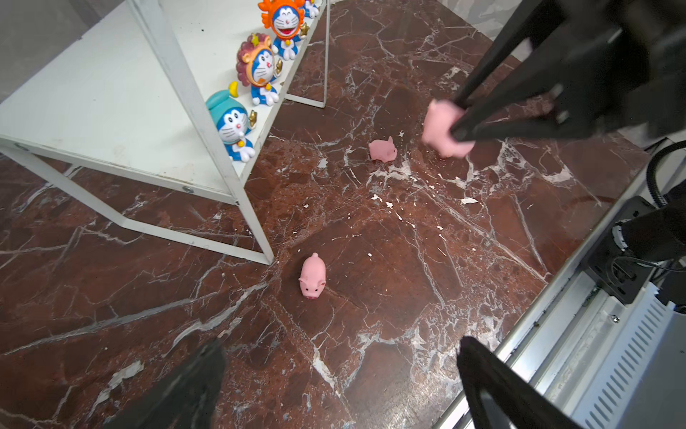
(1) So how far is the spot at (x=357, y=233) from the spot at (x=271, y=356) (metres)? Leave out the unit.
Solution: 0.178
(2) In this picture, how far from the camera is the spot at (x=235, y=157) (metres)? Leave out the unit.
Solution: 0.181
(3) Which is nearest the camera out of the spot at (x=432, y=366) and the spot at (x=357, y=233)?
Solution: spot at (x=432, y=366)
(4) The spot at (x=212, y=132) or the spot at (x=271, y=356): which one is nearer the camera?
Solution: spot at (x=212, y=132)
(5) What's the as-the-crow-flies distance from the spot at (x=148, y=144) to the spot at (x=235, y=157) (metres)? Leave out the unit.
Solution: 0.070
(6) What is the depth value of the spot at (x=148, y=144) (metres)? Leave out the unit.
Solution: 0.184
